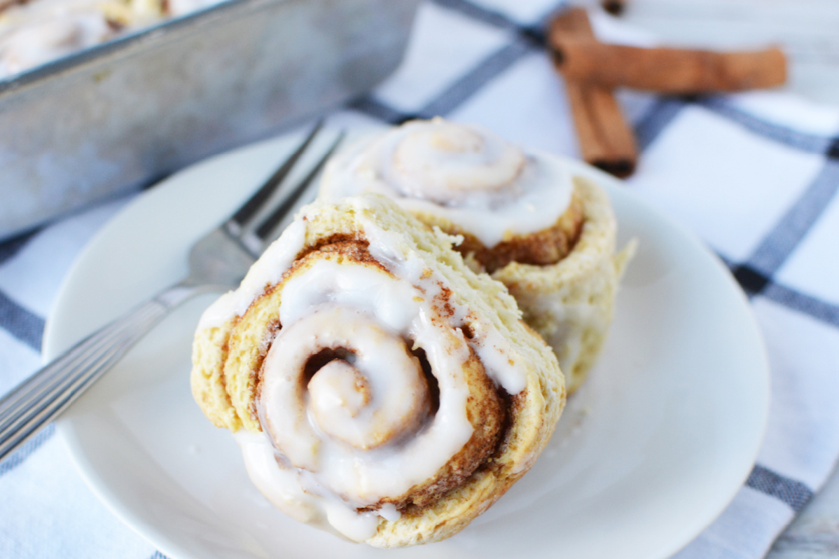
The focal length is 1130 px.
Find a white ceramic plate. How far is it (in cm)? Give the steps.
Location: (512, 551)
Opposite edges: (71, 410), (754, 452)
Apparent size = sqrt((754 - 71)**2 + (452 - 410)**2) = 684 px
Real size ~ 17.3 cm
Depth = focal length * real size / apparent size = 1130 * 17.3 / 684 = 28.6 cm
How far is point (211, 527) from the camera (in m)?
0.266
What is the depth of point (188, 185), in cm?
35.1
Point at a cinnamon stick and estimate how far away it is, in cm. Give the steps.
Location: (666, 67)
Opposite edges: (559, 59), (784, 76)
Apparent size = sqrt((784 - 559)**2 + (76 - 59)**2) = 226 px
Real size ~ 8.5 cm
Depth = focal length * real size / apparent size = 1130 * 8.5 / 226 = 42.5 cm
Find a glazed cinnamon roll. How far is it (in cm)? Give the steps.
Location: (374, 377)
Opposite edges: (239, 289), (522, 471)
Apparent size = sqrt((522 - 239)**2 + (471 - 289)**2) = 336 px
Real size ~ 7.5 cm
Depth = focal length * real size / apparent size = 1130 * 7.5 / 336 = 25.2 cm
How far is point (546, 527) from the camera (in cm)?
27.2
